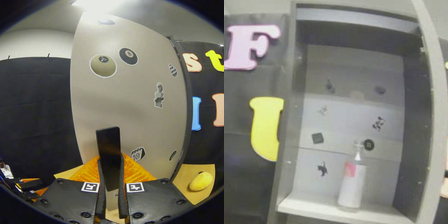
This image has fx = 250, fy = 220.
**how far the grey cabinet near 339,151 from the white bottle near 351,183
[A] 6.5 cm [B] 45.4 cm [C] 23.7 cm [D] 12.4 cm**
C

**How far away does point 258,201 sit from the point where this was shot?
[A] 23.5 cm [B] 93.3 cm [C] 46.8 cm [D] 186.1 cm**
B

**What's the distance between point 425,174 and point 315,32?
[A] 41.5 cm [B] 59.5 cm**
B

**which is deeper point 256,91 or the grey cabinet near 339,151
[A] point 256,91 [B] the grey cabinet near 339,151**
A

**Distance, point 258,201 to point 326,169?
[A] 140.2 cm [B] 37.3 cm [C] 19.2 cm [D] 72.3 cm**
B

